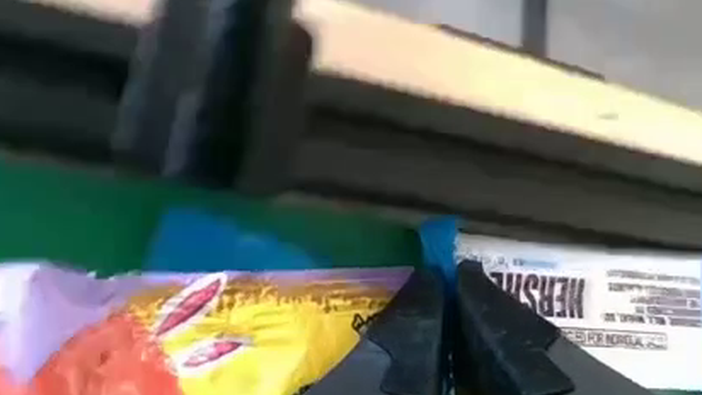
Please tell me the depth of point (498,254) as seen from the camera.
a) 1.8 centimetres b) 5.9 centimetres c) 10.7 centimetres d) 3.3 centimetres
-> c
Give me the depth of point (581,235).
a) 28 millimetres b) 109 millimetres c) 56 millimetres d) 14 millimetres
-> b
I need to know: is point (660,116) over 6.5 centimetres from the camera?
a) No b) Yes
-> b
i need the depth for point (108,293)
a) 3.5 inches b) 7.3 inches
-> a
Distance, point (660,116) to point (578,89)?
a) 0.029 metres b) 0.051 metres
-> a
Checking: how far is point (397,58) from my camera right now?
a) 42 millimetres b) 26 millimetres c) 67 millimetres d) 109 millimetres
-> d
